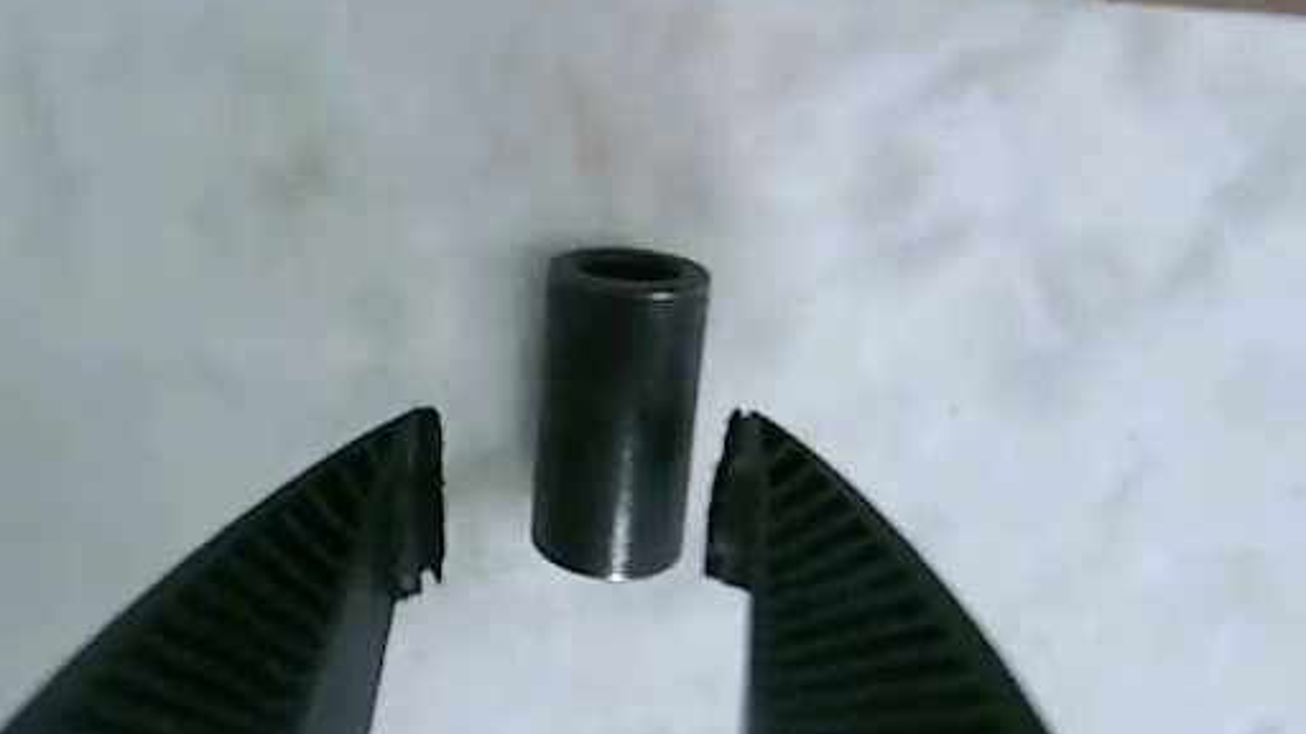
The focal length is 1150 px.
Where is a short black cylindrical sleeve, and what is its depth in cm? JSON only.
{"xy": [623, 414], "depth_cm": 12.0}
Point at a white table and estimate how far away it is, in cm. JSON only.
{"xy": [59, 70], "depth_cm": 12.6}
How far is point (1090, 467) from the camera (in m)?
0.143
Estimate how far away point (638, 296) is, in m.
0.117
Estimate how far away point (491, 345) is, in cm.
13.6
